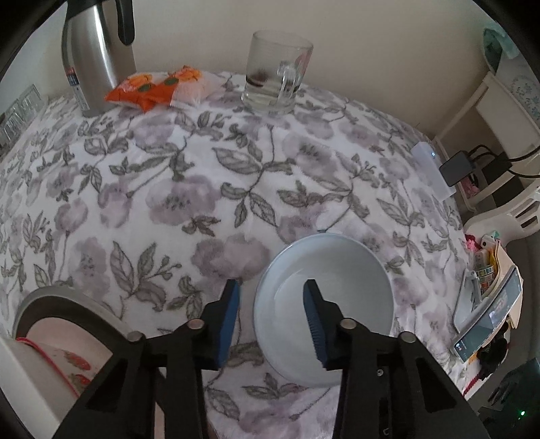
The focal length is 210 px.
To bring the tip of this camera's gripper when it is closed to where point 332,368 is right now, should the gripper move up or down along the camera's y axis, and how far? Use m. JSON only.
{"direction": "down", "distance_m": 0.020}

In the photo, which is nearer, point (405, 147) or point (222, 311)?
point (222, 311)

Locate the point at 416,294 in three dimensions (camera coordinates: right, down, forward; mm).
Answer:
(184, 78, 201)

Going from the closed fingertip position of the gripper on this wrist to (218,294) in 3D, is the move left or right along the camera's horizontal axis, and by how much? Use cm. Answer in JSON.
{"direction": "left", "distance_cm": 4.4}

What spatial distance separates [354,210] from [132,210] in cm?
24.8

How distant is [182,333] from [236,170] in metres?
0.182

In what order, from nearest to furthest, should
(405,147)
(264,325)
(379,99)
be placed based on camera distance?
(264,325), (405,147), (379,99)

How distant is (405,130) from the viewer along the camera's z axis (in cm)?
33.5

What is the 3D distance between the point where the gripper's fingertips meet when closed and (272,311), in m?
0.034

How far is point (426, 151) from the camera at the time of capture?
27.8cm

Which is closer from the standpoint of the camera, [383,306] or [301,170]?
[383,306]

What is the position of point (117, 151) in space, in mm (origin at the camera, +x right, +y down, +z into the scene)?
(-197, -105, 202)

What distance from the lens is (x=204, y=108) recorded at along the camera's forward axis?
24.3 centimetres

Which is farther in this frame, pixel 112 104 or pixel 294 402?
pixel 112 104

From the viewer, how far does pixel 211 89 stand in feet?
0.831

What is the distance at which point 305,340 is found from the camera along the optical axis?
15.9 centimetres

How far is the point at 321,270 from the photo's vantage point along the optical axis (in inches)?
6.56

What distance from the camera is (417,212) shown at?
0.249 metres

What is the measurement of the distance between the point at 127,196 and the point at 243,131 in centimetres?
15.9

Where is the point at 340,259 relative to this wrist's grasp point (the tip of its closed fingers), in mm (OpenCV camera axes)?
(58, -13, 30)

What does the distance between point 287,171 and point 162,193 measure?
0.139 metres

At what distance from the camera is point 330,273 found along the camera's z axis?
6.58 inches

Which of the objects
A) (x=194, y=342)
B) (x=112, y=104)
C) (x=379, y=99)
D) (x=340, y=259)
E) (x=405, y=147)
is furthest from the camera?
(x=379, y=99)

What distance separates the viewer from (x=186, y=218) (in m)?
0.190

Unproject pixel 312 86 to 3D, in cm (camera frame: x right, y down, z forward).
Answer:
(8.3, -27.8, 31.9)

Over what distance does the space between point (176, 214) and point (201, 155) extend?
0.077 m

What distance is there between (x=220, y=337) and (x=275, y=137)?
0.773 ft
